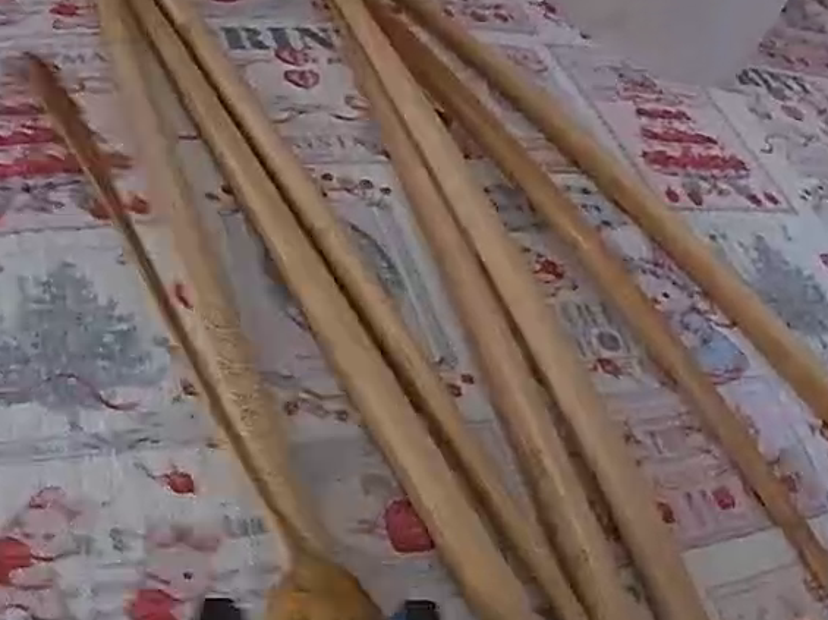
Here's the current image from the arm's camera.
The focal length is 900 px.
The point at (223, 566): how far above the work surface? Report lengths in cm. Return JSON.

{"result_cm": 0.0}

